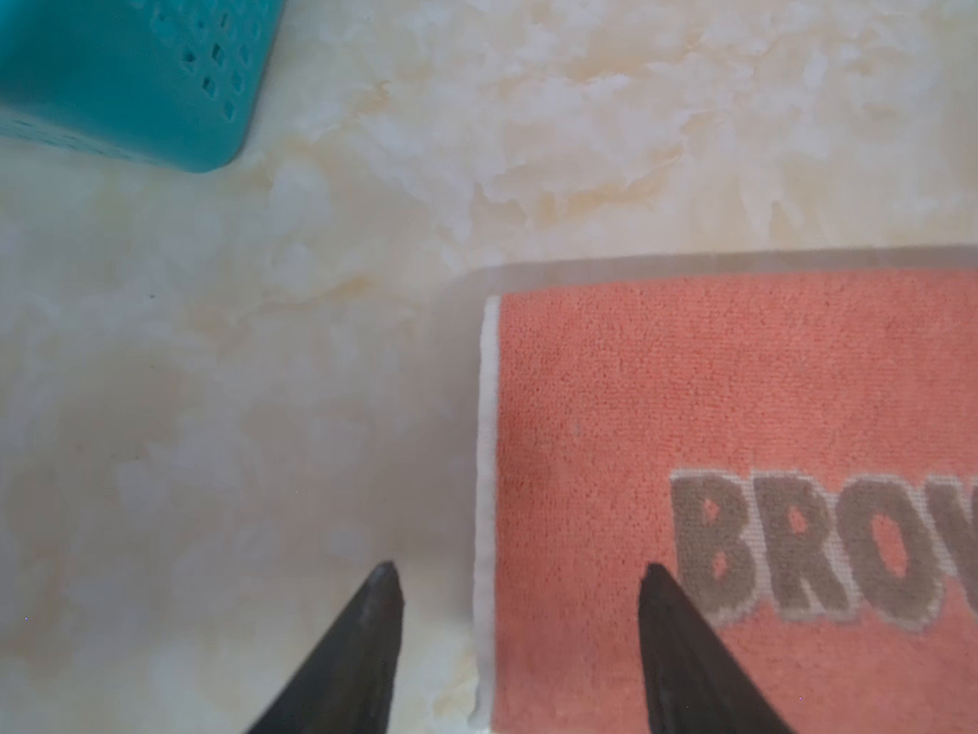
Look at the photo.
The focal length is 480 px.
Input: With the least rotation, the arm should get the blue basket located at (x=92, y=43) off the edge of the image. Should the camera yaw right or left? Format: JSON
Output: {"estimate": "right"}
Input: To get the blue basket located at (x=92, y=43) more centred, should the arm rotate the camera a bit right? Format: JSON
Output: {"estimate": "no"}
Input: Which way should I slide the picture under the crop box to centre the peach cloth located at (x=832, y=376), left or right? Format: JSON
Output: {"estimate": "left"}
